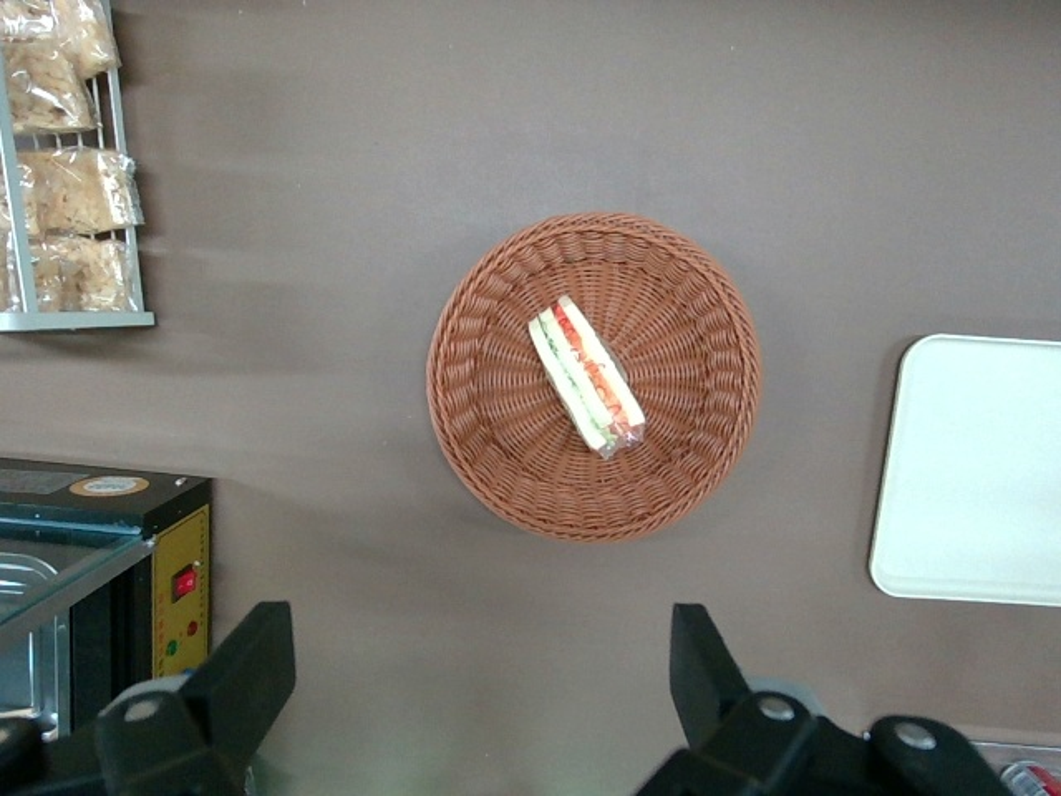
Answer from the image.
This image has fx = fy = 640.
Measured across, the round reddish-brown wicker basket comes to 29.3cm.
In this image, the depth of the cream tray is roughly 63.3cm.
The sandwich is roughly 5.3cm across.
